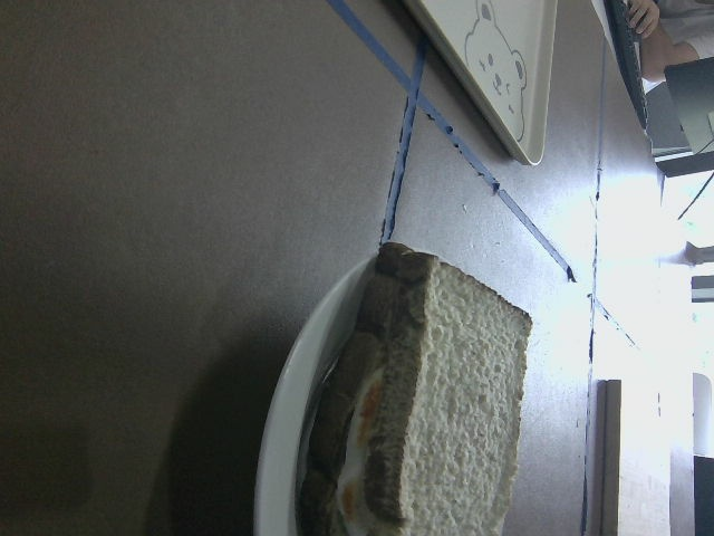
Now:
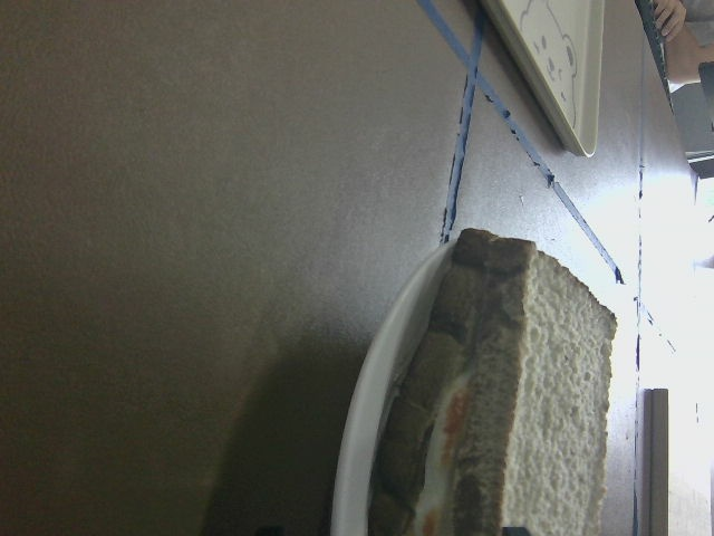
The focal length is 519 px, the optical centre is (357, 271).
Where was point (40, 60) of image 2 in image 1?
[9, 117]
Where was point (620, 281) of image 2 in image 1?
[572, 280]
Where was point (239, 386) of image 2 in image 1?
[183, 379]
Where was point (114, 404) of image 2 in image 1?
[74, 394]
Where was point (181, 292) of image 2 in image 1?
[131, 301]
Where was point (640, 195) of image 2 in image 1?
[597, 197]
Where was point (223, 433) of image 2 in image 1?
[169, 418]
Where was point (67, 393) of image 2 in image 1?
[34, 385]
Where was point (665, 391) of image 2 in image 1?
[618, 382]
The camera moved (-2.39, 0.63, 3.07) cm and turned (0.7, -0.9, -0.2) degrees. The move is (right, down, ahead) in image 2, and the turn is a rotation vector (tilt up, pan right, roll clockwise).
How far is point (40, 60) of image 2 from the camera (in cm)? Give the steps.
In image 1: (9, 117)
Lens distortion: small
With the camera's turn undone = (9, 117) rotated by (-0.7, 0.9, 0.2) degrees = (22, 124)
Disparity in y = 124 - 60 = 64 px
Pixels from centre = 124 - 271 = -147 px
Depth = (focal length * move down - pixels from centre * move ahead) / disparity = (519 * 0.63 - (-147) * 3.07) / 64 = (326.97 - (-451.29)) / 64 = 778.26 / 64 = 12.2 cm
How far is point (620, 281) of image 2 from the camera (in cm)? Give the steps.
In image 1: (572, 280)
Lens distortion: small
With the camera's turn undone = (572, 280) rotated by (-0.7, 0.9, 0.2) degrees = (582, 287)
Disparity in x = 582 - 620 = -38 px
Pixels from centre = 582 - 357 = 225 px
Depth = (focal length * move right - pixels from centre * move ahead) / disparity = (519 * (-2.39) - 225 * 3.07) / (-38) = (-1240.41 - 690.75) / (-38) = -1931.16 / (-38) = 50.8 cm
